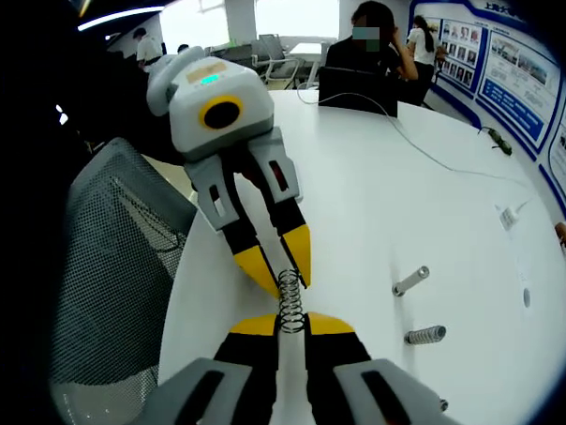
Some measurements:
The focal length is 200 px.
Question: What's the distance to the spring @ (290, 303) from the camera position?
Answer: About 12.8 cm.

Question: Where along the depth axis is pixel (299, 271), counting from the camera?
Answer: About 14.5 cm.

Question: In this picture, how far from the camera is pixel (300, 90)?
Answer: About 57.2 cm.

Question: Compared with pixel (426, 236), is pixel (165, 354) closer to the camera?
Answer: Yep.

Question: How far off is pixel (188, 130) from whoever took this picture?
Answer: About 10.3 cm.

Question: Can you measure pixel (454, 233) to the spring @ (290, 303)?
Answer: About 27.6 cm.

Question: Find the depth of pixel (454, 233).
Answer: About 21.7 cm.

